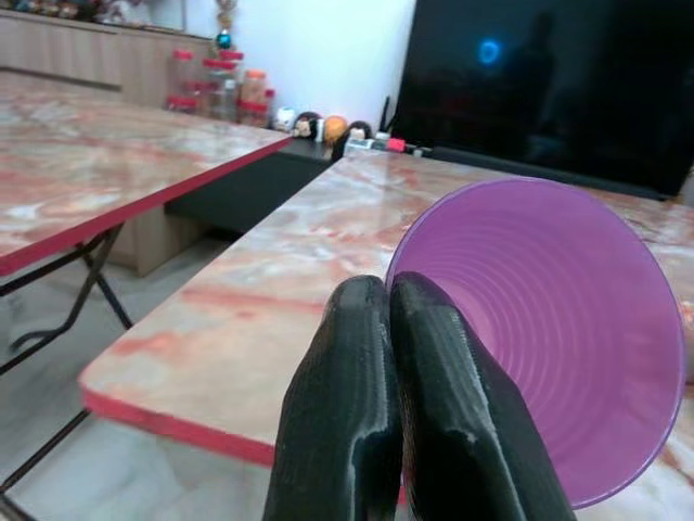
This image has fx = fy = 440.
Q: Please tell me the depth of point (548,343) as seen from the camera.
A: About 0.139 m from the camera.
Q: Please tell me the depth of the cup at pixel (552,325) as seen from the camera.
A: About 0.139 m from the camera.
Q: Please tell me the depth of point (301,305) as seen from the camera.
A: About 0.353 m from the camera.
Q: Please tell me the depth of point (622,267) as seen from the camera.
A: About 0.117 m from the camera.
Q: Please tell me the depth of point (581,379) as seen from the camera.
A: About 0.125 m from the camera.
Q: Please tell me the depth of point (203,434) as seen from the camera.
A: About 0.233 m from the camera.
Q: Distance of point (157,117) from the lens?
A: Looks like 0.987 m.
